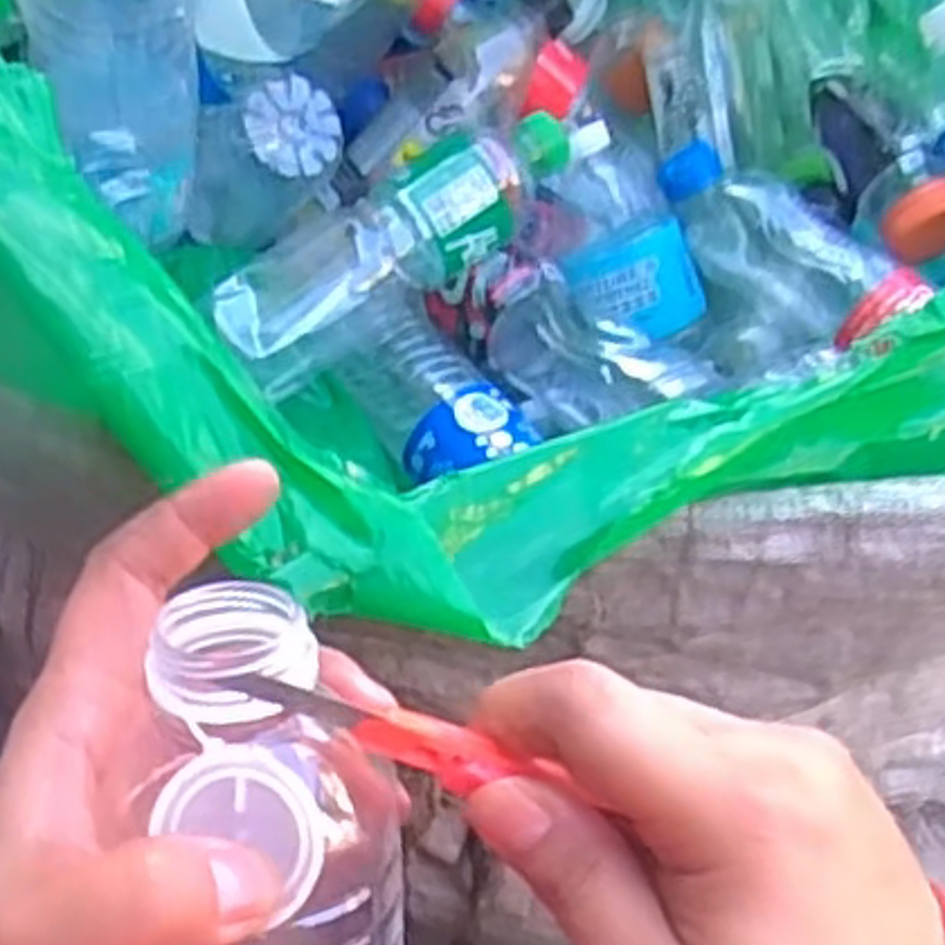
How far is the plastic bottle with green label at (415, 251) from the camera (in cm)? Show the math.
Opposite edges: (236, 357), (569, 129)
True span ≈ 20.4 cm
Span in the image = sqrt((569 - 236)^2 + (357 - 129)^2) = 404 px
Focal length ≈ 1310 px
Depth = focal length * true span / span in the image = 1310 * 20.4 / 404 = 66.1 cm
